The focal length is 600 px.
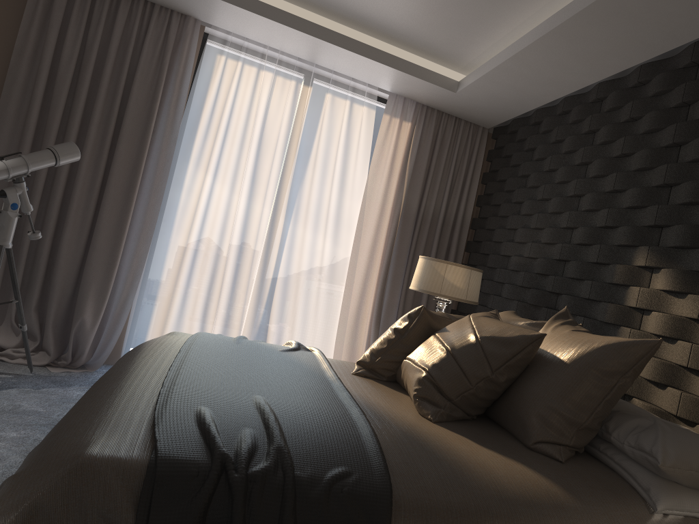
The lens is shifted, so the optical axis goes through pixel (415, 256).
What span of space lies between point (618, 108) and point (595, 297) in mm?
1104

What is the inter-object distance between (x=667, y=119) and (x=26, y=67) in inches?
151

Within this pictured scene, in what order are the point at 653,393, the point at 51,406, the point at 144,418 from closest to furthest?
1. the point at 144,418
2. the point at 653,393
3. the point at 51,406

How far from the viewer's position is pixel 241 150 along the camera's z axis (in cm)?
440

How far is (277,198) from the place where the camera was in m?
4.56

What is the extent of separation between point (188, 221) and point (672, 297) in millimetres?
3231

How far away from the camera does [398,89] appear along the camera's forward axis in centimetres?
472

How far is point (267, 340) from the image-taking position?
4645 millimetres

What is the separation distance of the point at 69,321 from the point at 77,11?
79.6 inches

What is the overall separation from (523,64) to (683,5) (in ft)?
3.86

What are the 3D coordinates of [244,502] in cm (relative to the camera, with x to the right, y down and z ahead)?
(-38, 54, 132)

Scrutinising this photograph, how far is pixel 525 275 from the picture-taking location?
12.9 ft

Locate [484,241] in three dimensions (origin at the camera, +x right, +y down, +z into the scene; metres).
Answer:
(0.55, -0.12, 4.75)

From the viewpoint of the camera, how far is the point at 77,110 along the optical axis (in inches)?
153

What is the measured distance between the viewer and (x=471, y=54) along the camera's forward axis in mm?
4150

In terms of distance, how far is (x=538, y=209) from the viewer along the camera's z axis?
4049mm

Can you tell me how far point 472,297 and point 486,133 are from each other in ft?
6.54

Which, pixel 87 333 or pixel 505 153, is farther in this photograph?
pixel 505 153

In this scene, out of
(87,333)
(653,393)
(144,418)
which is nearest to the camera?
(144,418)

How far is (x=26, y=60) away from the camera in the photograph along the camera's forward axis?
12.5 ft

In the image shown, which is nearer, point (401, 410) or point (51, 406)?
point (401, 410)

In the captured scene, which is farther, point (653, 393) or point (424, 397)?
point (653, 393)

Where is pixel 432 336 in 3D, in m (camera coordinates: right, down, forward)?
(0.07, 0.33, 2.45)
